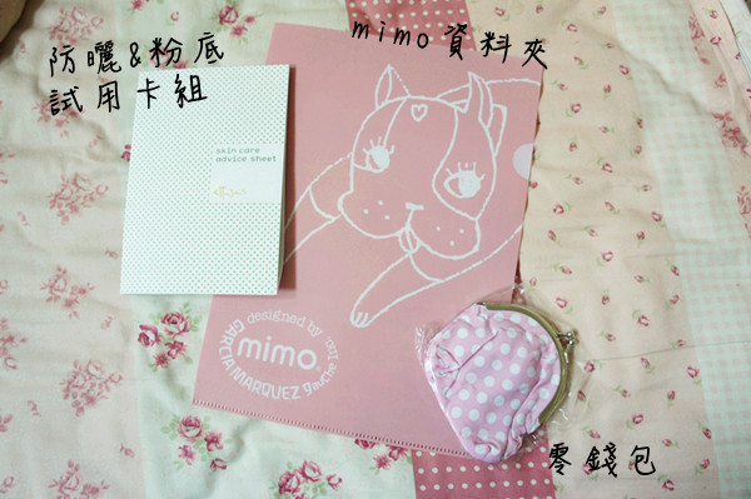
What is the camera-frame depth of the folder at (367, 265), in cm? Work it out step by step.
Edges: (416, 48), (332, 434)
Actual size parallel to the image plane ≈ 30.3 cm
Apparent size = √((416 - 332)² + (434 - 48)²) = 395 px
Focal length ≈ 560 px
Distance from the camera = focal length × actual size / apparent size = 560 × 30.3 / 395 = 43.0 cm
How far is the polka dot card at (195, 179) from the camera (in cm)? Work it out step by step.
Edges: (205, 67), (205, 294)
Actual size parallel to the image plane ≈ 17.8 cm
Apparent size = 294 - 67 = 227 px
Distance from the camera = focal length × actual size / apparent size = 560 × 17.8 / 227 = 43.9 cm
